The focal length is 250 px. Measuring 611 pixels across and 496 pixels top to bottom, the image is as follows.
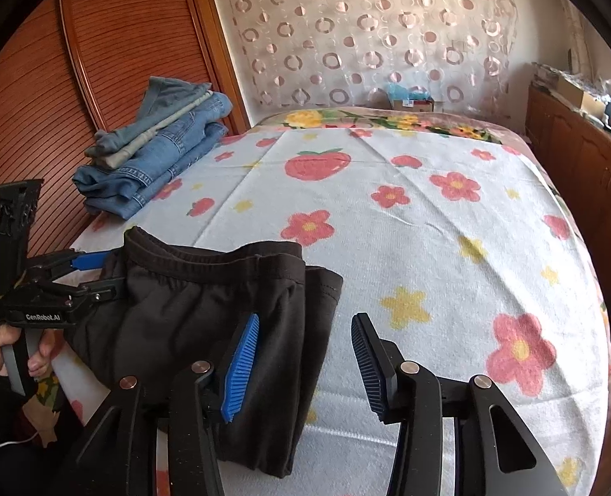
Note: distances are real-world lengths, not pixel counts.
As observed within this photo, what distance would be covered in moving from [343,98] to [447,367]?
2.090 meters

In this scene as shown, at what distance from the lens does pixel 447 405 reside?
6.2 cm

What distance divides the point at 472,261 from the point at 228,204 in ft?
0.778

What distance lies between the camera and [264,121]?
4.442 ft

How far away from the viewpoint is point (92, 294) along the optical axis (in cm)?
16.0

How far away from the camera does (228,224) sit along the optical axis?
246mm

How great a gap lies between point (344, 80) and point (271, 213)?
1927 mm

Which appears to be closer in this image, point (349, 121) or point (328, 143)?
point (328, 143)

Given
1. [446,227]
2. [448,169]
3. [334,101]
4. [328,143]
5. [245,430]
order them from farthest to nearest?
[334,101] → [328,143] → [448,169] → [446,227] → [245,430]

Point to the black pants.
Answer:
[207,316]

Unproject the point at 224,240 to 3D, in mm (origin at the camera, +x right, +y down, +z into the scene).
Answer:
(-73, -7, 229)

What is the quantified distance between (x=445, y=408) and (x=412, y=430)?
0.075 ft

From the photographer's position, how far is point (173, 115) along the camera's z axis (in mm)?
346

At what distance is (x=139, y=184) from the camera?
1.007 feet

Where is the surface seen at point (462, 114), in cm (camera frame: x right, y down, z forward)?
(114.7, -99.0, 148.1)

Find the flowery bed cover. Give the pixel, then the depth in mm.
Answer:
[451, 237], 178 mm

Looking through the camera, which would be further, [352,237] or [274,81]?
[274,81]

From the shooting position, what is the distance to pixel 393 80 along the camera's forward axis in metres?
1.556

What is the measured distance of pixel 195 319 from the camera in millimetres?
142
